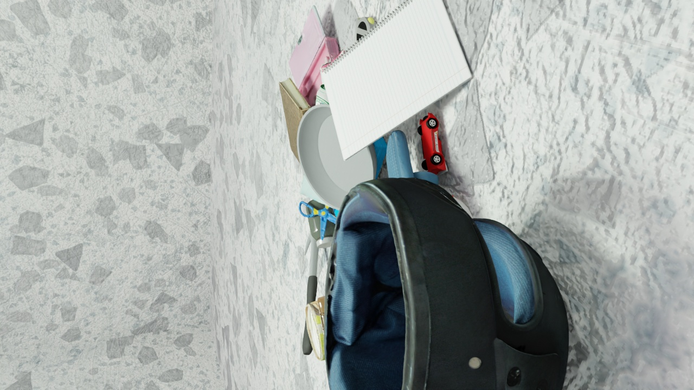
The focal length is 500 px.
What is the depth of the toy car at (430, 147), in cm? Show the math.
Edge pixels: (427, 113), (438, 174)
Physical size: about 9.2 cm
Size in the image = sqrt((438 - 427)^2 + (174 - 113)^2) = 62 px
Distance from the camera = focal length * physical size / size in the image = 500 * 9.2 / 62 = 74.2 cm
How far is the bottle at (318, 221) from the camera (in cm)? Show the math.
Edge pixels: (318, 201), (318, 248)
Physical size: about 10.7 cm
Size in the image = 248 - 201 = 47 px
Distance from the camera = focal length * physical size / size in the image = 500 * 10.7 / 47 = 113.8 cm
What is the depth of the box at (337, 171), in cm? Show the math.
Edge pixels: (298, 127), (376, 177)
Physical size: about 18.5 cm
Size in the image = sqrt((376 - 298)^2 + (177 - 127)^2) = 93 px
Distance from the camera = focal length * physical size / size in the image = 500 * 18.5 / 93 = 99.5 cm
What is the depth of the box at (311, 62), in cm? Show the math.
Edge pixels: (313, 6), (309, 105)
Physical size: about 23.1 cm
Size in the image = sqrt((313 - 309)^2 + (105 - 6)^2) = 99 px
Distance from the camera = focal length * physical size / size in the image = 500 * 23.1 / 99 = 116.7 cm
